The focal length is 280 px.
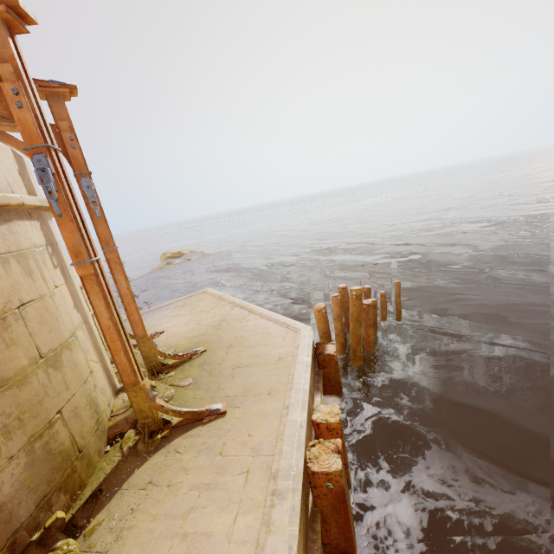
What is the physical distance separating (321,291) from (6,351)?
13363 millimetres

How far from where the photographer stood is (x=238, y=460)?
3203 mm

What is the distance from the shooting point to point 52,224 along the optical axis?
4191 millimetres

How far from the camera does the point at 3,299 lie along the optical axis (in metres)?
2.75

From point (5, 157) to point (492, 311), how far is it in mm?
12853

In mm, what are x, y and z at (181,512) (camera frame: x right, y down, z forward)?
(-954, 2345, 2764)

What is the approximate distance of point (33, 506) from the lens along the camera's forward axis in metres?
2.68

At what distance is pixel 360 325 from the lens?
654cm

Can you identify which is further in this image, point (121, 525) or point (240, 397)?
point (240, 397)

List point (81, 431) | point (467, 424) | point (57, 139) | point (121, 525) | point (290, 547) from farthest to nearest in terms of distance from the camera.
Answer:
1. point (467, 424)
2. point (57, 139)
3. point (81, 431)
4. point (121, 525)
5. point (290, 547)

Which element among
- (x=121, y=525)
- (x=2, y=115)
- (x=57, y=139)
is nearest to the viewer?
(x=121, y=525)

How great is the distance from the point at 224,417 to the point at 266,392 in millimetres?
697

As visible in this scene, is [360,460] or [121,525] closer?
[121,525]

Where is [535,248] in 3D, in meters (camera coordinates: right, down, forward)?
(13.84, -1.51, 14.84)

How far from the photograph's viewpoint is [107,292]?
3.36 metres

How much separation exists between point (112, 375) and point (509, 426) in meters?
7.64

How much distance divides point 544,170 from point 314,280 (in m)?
72.5

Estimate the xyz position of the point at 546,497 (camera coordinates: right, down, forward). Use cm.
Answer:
(419, 343, 431)

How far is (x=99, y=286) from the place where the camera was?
3.28m

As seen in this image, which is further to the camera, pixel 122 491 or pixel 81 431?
pixel 81 431

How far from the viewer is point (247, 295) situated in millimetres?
16875

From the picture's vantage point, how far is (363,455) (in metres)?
5.55

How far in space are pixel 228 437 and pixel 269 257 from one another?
77.5 feet
